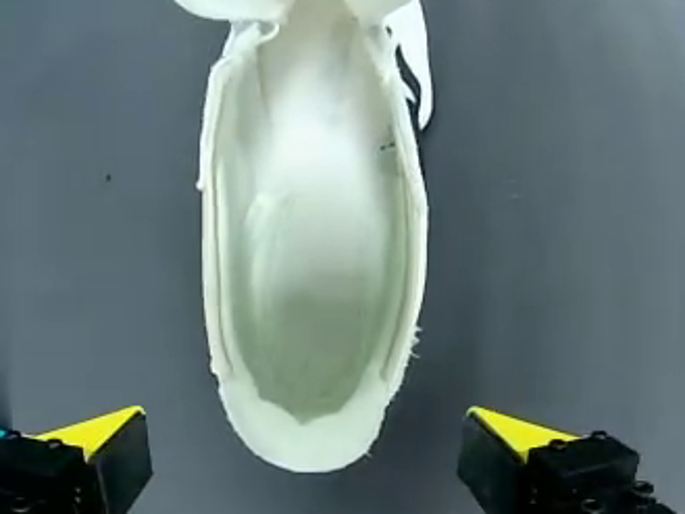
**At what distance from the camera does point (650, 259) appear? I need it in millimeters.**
253 mm

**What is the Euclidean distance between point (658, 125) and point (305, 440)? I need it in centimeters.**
33.1 cm

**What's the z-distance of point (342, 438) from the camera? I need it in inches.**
4.7 in

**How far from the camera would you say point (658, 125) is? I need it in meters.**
0.264 m

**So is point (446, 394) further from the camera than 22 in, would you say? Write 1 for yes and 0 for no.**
0

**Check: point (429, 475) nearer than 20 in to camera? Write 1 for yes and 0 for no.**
1

